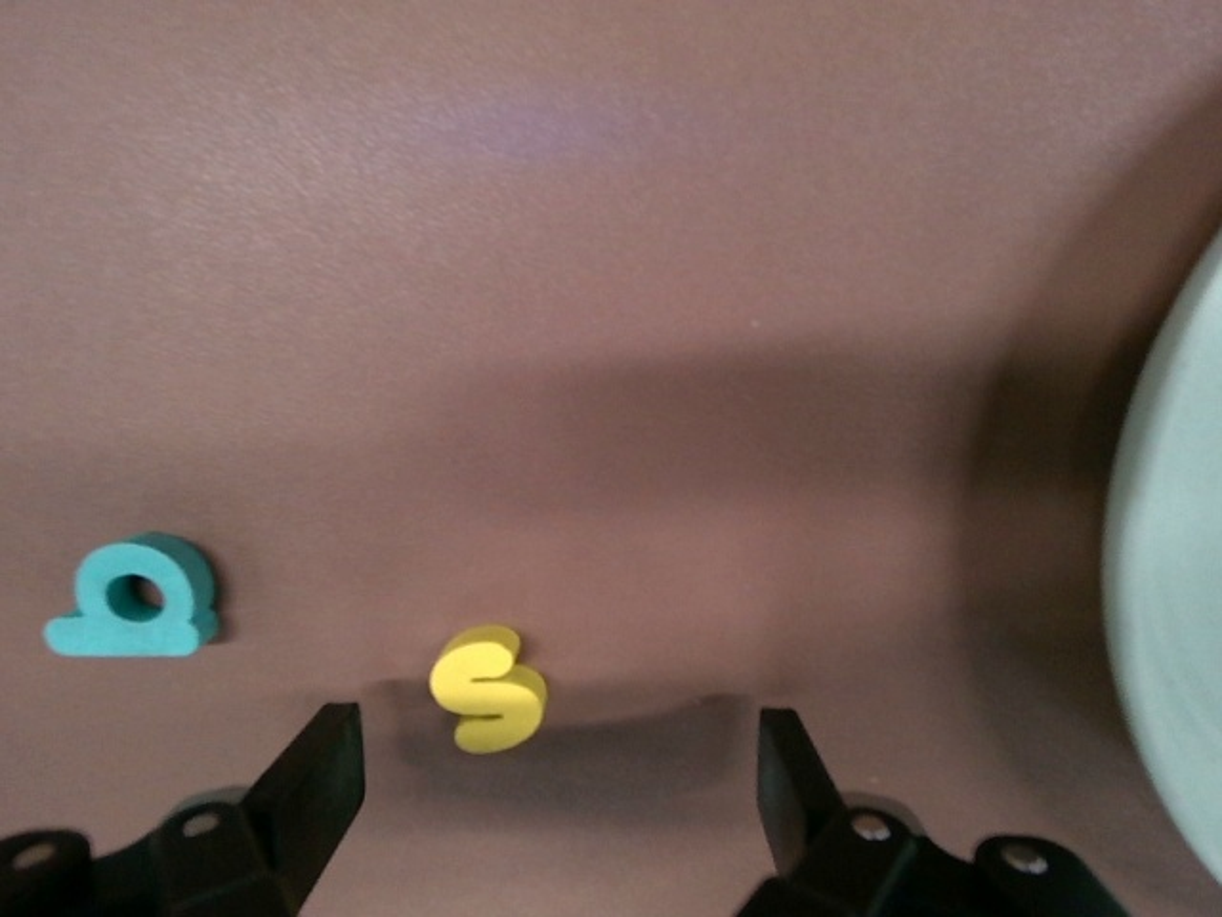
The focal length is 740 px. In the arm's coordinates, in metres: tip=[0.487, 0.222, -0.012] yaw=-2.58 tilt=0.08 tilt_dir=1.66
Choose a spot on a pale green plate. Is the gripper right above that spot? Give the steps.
Pale green plate: pixel (1165, 505)
Going straight down, the gripper lands at: (567, 730)
Gap right in the picture ≈ 0.112 m
Gap up in the picture ≈ 0.056 m
Picture right, in the arm's axes = (cos(yaw), sin(yaw)) = (cos(-2.58), sin(-2.58)) = (-0.846, -0.533)
Picture up, in the arm's axes = (-sin(yaw), cos(yaw)) = (0.533, -0.846)
Move = gap right * picture right + gap up * picture up = 0.112 * (-0.846, -0.533) + 0.056 * (0.533, -0.846) = (-0.065, -0.107) m
New position = tip + move = (0.487, 0.222) + (-0.065, -0.107) = (0.422, 0.115) m
Length of the move = sqrt((-0.065)^2 + (-0.107)^2) = 0.125 m
Lined up (within 0.02 m)? 0.125 >= 0.02, so no
